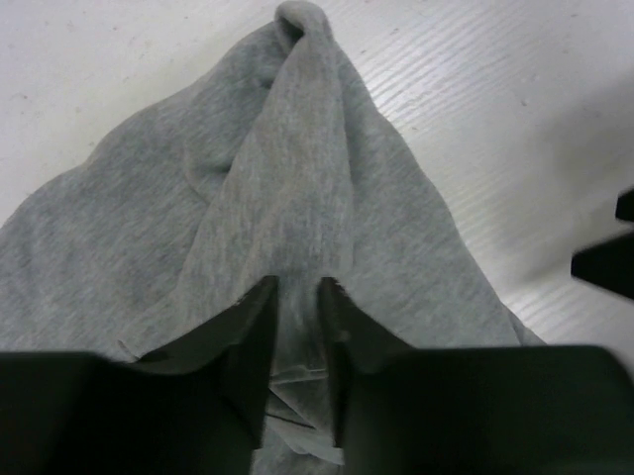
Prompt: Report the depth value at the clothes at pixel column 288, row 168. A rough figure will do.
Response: 15 cm

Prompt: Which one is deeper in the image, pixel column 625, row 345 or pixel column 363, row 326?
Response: pixel column 625, row 345

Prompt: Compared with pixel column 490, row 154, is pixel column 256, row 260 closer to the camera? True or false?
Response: true

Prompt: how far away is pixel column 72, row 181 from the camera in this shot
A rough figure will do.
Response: 19 cm

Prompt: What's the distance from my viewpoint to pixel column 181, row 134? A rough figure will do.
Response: 18 cm

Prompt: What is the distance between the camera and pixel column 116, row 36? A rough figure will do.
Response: 19 cm

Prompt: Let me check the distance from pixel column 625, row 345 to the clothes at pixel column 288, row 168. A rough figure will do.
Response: 18 cm

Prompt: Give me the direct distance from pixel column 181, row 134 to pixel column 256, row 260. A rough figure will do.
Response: 7 cm

